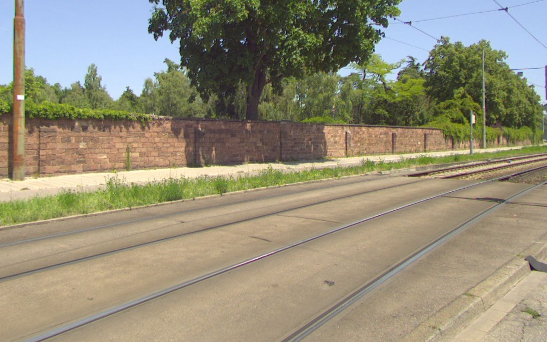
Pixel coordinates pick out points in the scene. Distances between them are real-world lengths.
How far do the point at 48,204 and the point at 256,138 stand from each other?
14.4 m

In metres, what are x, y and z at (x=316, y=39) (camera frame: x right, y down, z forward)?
(1.90, -5.69, 20.29)

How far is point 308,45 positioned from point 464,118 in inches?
1453

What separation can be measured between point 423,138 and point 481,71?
121 ft

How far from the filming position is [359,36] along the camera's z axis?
843 inches

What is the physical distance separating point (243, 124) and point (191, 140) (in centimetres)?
336

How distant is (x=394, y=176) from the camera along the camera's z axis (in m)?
17.5

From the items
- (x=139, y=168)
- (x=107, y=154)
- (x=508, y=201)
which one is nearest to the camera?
(x=508, y=201)

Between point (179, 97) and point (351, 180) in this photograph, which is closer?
point (351, 180)

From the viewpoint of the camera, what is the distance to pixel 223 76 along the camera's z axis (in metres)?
20.4

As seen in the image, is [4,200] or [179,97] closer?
[4,200]

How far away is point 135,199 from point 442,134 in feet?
131

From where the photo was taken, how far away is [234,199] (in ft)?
34.4

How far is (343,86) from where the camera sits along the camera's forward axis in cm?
5836

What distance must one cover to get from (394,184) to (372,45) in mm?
11115

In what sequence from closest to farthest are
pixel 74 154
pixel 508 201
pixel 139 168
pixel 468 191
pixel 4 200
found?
pixel 4 200 < pixel 508 201 < pixel 468 191 < pixel 74 154 < pixel 139 168

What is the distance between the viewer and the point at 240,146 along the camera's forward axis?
2102 centimetres

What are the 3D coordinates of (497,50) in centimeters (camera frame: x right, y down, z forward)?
(3756, -1994, 8189)

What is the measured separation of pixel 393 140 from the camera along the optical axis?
35.2 metres

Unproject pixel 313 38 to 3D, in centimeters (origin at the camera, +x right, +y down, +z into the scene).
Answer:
(178, -579, 2047)

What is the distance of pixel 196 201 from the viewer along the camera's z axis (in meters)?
9.88

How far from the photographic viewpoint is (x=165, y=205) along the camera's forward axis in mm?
9188
